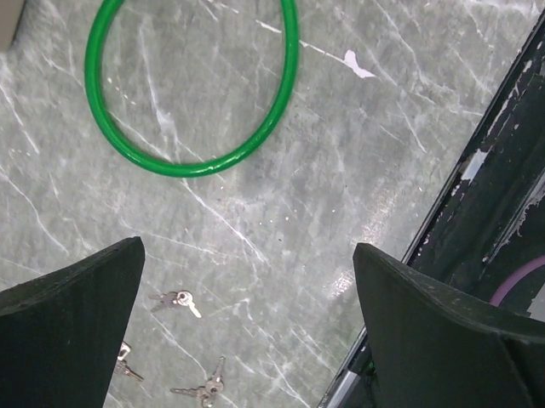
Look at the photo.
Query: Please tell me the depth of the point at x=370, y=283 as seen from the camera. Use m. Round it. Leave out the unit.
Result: 0.13
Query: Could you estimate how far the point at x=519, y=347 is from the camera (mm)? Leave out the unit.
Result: 55
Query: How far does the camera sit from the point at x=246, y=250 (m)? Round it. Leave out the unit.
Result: 0.36
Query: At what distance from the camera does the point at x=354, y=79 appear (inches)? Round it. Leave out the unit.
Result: 13
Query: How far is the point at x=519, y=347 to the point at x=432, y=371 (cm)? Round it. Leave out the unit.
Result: 3
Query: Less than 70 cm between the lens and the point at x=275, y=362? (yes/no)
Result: Yes.
